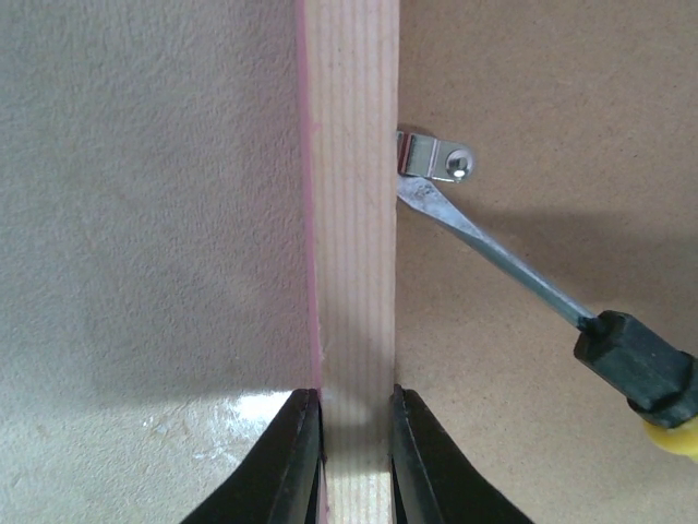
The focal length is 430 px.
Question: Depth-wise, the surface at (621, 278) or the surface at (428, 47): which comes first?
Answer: The surface at (428, 47)

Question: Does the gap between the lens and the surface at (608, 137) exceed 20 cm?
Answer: No

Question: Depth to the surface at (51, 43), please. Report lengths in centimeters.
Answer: Approximately 7.6 cm

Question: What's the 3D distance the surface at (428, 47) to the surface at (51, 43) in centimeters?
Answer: Approximately 7.1 cm

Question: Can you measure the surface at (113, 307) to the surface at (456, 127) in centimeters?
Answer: Approximately 8.4 cm

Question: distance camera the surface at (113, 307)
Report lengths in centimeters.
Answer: Approximately 9.0 cm

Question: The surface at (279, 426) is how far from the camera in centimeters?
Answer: Approximately 7.3 cm

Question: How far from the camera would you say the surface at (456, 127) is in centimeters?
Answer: Approximately 9.4 cm

